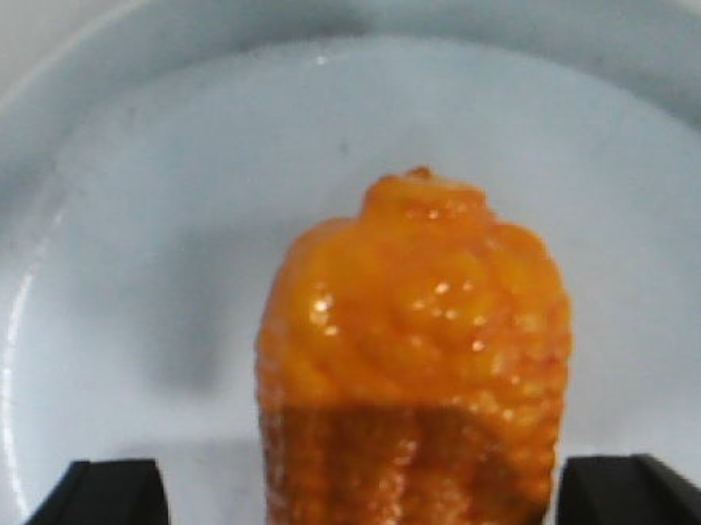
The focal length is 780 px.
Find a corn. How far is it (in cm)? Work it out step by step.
Location: (414, 341)
Opposite edges: (264, 437), (555, 437)
Size in the image = 555 - 264 = 291 px
True size ≈ 4.0 cm
Depth = focal length × true size / size in the image = 780 × 4.0 / 291 = 10.7 cm
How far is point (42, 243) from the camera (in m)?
0.142
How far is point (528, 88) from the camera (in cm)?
12.9
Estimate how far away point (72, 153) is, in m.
0.139
